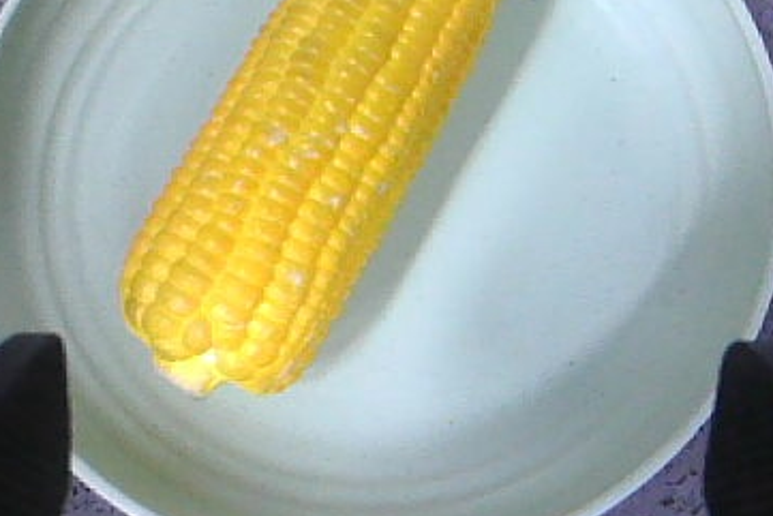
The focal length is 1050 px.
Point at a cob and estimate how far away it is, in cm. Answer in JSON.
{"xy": [258, 238], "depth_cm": 21.6}
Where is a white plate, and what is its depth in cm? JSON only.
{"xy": [514, 367], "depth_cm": 25.2}
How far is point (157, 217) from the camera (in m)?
0.23
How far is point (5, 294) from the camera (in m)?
0.24
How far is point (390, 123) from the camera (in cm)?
22.8
